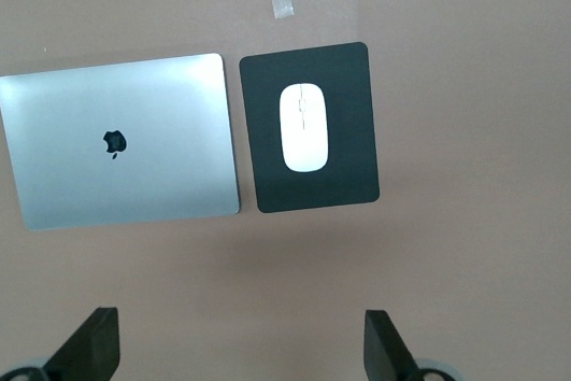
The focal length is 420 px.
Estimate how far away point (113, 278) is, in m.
0.599
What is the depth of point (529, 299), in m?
0.573
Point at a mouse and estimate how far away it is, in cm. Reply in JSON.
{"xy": [302, 100], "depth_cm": 53.9}
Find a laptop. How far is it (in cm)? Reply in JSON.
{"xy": [116, 143], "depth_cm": 55.2}
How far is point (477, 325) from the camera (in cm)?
58.4
